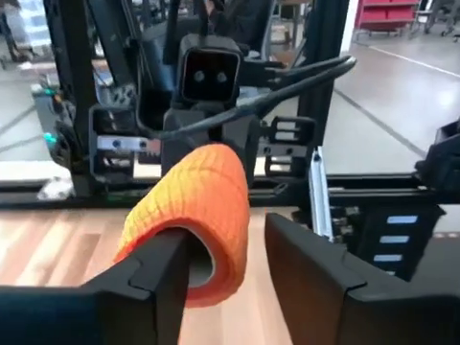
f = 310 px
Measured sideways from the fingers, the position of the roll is 0.010 metres to the left.
